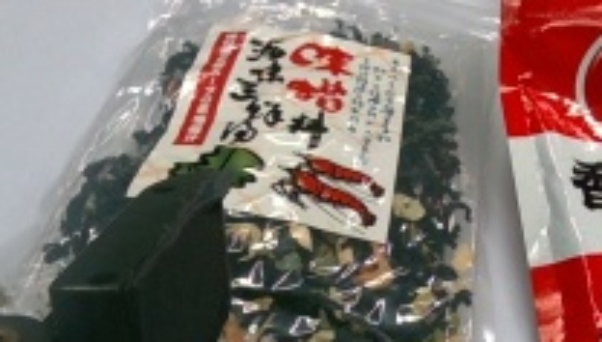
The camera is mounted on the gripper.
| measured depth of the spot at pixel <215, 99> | 288 millimetres. |
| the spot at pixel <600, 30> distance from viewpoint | 270 millimetres. |
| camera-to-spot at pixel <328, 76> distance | 298 millimetres. |
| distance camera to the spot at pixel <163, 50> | 317 millimetres. |
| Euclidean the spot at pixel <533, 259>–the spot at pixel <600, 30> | 106 millimetres. |
